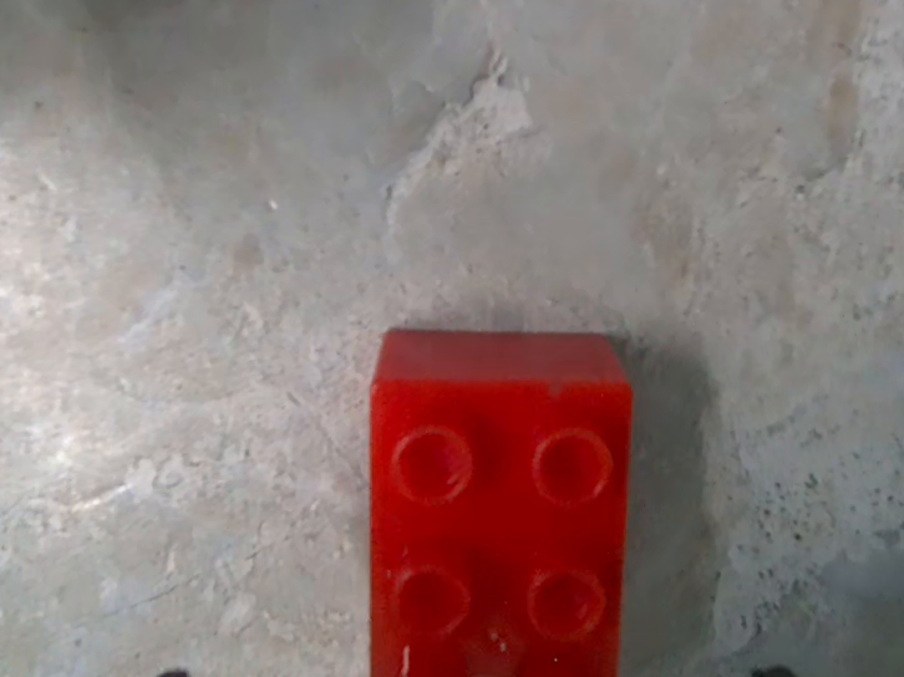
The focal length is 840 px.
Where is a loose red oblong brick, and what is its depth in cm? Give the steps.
Location: (496, 571)
Opposite edges: (370, 605), (620, 605)
Size in the image = 620 - 370 = 250 px
True size ~ 3.1 cm
Distance = focal length * true size / size in the image = 840 * 3.1 / 250 = 10.4 cm
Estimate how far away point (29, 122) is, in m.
0.113
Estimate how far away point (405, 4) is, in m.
0.111
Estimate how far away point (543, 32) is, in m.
0.112
